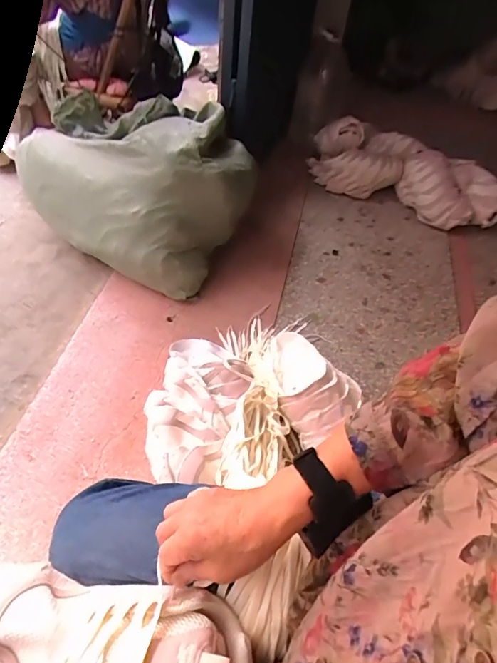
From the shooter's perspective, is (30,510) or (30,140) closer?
(30,510)

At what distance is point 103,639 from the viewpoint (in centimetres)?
32.9

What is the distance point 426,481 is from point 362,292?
1046mm

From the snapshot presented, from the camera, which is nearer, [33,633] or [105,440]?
[33,633]

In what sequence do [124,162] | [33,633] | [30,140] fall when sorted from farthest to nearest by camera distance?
1. [30,140]
2. [124,162]
3. [33,633]

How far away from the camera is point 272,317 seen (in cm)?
120.5

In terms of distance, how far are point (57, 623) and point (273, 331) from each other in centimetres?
89.8

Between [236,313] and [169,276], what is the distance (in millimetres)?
219

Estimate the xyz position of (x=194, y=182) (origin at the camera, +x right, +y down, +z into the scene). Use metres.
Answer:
(-0.140, -0.384, 1.066)

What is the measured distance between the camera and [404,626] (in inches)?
9.75

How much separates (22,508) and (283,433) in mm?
544

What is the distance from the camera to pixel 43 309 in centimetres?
117.3

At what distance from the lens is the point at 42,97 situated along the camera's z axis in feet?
4.977

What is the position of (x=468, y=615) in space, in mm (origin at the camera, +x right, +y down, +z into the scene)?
(106, 137, 200)

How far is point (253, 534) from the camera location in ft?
1.062

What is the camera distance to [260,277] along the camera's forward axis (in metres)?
1.349

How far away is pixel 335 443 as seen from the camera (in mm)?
338

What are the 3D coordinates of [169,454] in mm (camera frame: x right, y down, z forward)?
(-152, 237, 801)

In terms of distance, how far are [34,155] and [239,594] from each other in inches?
46.83

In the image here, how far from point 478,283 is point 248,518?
4.527 feet

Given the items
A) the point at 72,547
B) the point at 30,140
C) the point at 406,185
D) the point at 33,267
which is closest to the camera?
the point at 72,547

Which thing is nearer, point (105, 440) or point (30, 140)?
point (105, 440)

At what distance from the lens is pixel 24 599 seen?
1.101 ft
